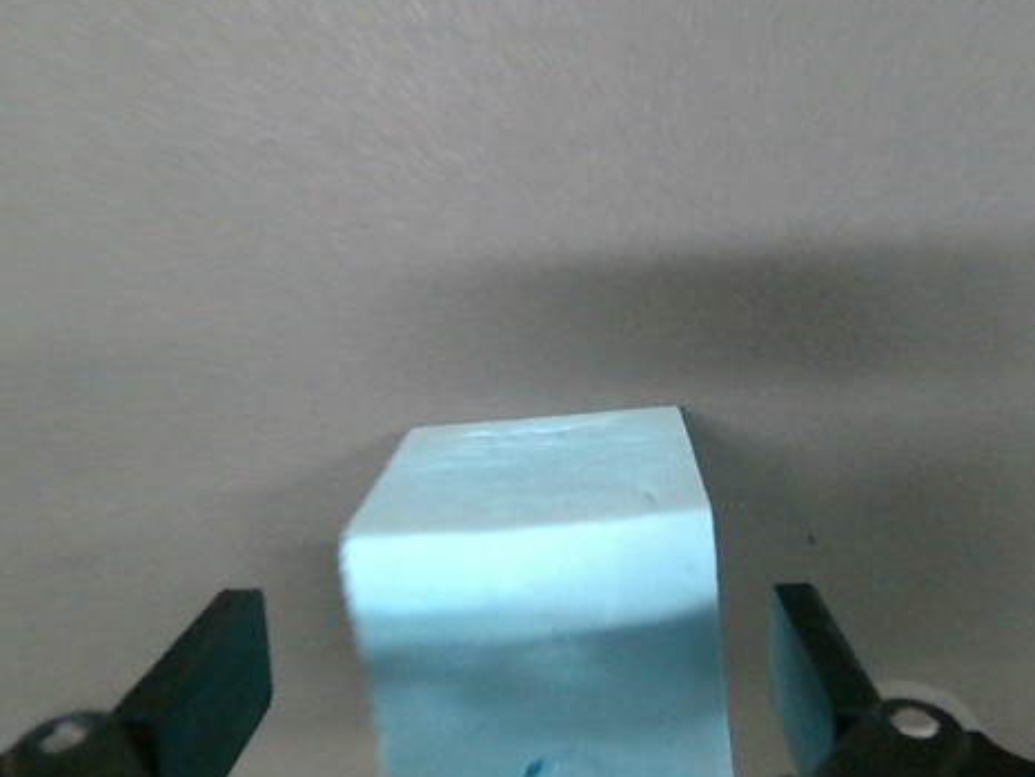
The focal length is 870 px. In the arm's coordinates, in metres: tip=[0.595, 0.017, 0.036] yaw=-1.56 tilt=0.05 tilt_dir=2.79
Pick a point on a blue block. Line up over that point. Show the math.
Blue block: pixel (533, 568)
Where the gripper would land: (522, 643)
Gap right in the picture: about 0.004 m
Gap up in the picture: about 0.025 m
Picture right, in the arm's axes = (cos(yaw), sin(yaw)) = (cos(-1.56), sin(-1.56)) = (0.011, -1.000)
Picture up, in the arm's axes = (-sin(yaw), cos(yaw)) = (1.000, 0.011)
Move = gap right * picture right + gap up * picture up = 0.004 * (0.011, -1.000) + 0.025 * (1.000, 0.011) = (0.025, -0.004) m
Goal = tip + move = (0.595, 0.017) + (0.025, -0.004) = (0.620, 0.013) m
Distance to move = sqrt(0.025^2 + (-0.004)^2) = 0.025 m
Already lined up (within 0.02 m)? 0.025 >= 0.02, so no
